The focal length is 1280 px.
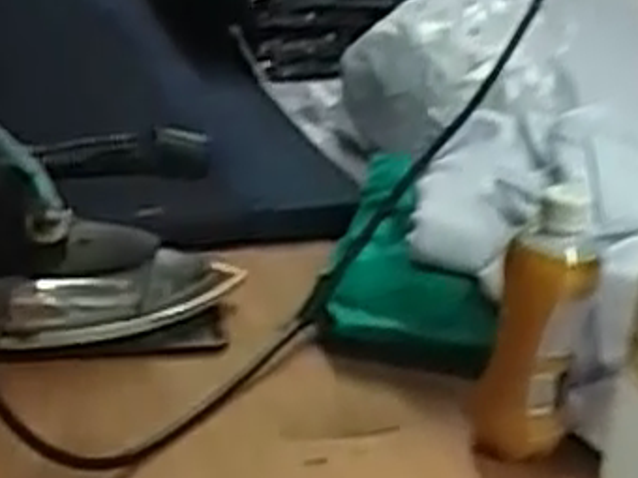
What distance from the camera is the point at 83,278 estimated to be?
895mm

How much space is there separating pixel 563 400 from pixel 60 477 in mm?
328

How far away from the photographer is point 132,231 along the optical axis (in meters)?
0.958

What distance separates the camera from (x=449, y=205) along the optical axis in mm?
987

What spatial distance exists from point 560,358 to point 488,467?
0.095 metres

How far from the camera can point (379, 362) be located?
0.933m

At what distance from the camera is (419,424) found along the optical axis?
874mm

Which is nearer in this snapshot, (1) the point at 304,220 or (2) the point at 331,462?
(2) the point at 331,462

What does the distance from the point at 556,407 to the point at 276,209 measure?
0.364m

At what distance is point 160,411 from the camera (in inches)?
33.08

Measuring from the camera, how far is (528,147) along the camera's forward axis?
1.051 m

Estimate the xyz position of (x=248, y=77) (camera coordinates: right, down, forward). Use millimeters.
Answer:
(-87, -200, 1586)

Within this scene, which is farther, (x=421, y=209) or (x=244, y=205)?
(x=244, y=205)

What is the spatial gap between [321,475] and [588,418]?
0.179 meters

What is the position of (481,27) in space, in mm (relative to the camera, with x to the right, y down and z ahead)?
(166, -219, 1348)

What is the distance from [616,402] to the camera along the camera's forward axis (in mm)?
816

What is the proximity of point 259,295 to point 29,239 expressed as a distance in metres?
0.201

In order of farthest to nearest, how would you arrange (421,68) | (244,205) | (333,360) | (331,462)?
(421,68), (244,205), (333,360), (331,462)

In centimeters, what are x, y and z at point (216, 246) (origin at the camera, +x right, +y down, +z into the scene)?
(-8.7, 0.6, 108.8)

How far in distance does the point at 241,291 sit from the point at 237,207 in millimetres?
124

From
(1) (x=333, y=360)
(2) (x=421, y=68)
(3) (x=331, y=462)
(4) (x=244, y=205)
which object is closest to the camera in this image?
(3) (x=331, y=462)

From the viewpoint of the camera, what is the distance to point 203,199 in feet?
3.607

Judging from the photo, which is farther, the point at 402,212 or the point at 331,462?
the point at 402,212
